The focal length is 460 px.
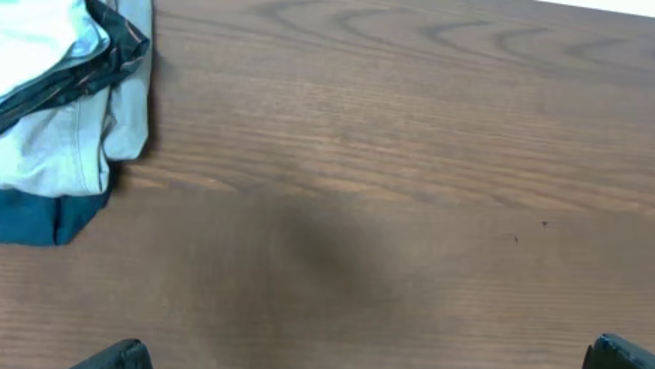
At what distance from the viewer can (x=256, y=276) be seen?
0.369 meters

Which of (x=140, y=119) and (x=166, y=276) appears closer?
(x=166, y=276)

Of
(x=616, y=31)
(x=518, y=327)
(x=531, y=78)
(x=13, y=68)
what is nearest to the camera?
(x=13, y=68)

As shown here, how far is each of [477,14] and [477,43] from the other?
5.7 cm

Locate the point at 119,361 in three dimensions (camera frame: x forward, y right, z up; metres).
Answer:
(0.087, -0.038, -0.033)

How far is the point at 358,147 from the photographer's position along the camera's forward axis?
45.2cm

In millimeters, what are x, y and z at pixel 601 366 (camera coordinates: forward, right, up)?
(85, 54, -36)

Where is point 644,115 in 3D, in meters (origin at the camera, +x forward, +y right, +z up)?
(0.521, 0.382, 0.084)

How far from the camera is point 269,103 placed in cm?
47.0

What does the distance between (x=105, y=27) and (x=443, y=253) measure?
0.326 m

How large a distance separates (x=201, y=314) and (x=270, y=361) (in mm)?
63

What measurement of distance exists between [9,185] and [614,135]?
0.577m

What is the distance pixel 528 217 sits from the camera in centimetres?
42.5

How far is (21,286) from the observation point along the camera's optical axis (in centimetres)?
34.9

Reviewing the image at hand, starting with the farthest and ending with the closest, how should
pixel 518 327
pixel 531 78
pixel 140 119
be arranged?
pixel 531 78
pixel 140 119
pixel 518 327

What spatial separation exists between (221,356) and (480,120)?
34.6 centimetres

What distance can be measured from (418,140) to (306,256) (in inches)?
6.77

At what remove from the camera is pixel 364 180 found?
431mm

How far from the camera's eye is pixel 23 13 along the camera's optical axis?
1.059ft

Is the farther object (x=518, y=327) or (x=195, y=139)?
(x=195, y=139)

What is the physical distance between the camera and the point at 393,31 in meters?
0.552

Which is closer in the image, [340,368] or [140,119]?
[340,368]

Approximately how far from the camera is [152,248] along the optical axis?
0.374 metres
